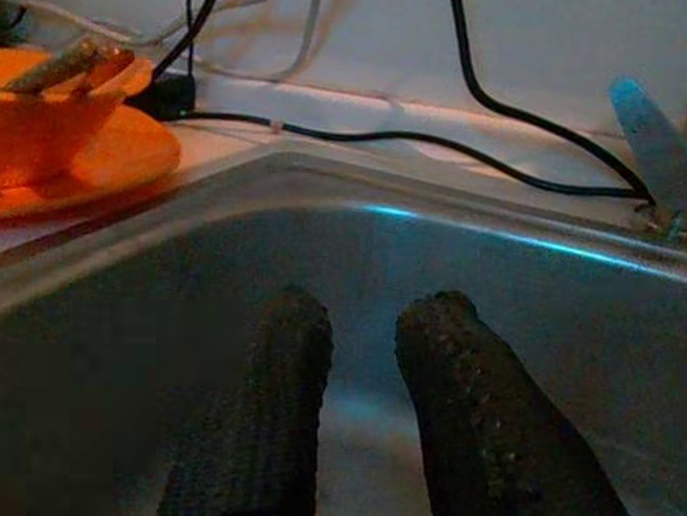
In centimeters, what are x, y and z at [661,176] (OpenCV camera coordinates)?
(16.1, -4.1, 27.7)

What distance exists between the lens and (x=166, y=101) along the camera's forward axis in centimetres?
47.5

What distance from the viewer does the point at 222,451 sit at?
6.1cm

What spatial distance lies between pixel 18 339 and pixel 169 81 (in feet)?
1.044

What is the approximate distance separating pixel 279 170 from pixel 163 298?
0.132 meters

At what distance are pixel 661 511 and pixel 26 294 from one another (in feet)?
1.173

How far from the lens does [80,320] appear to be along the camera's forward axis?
0.244 m

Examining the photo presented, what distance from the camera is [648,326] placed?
0.953 feet

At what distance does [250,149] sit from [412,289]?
0.171 metres

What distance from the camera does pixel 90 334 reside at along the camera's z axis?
250 millimetres

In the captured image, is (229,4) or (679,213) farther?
(229,4)

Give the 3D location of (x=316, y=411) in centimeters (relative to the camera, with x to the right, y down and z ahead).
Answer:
(-0.4, 2.1, 7.4)

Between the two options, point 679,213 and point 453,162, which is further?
point 453,162

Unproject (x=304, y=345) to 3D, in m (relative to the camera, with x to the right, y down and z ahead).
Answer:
(-0.006, 0.013, 0.082)

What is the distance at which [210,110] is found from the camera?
488 mm

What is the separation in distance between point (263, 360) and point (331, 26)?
0.391 meters

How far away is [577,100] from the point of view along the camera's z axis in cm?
35.4

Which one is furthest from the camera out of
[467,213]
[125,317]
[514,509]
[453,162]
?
[453,162]

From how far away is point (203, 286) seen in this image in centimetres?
30.7

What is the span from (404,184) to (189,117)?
222 mm

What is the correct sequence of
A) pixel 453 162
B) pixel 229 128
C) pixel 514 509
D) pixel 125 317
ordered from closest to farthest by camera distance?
pixel 514 509, pixel 125 317, pixel 453 162, pixel 229 128

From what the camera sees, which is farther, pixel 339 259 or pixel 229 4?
pixel 229 4

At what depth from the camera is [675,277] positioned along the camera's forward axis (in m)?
0.280
